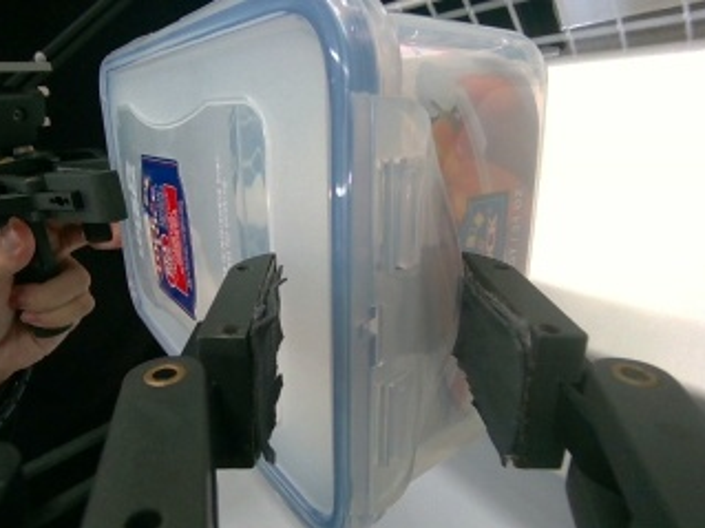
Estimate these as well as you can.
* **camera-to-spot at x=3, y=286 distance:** 10.8 inches
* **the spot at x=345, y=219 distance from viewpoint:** 3.3 inches
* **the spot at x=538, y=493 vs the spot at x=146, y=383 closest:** the spot at x=146, y=383
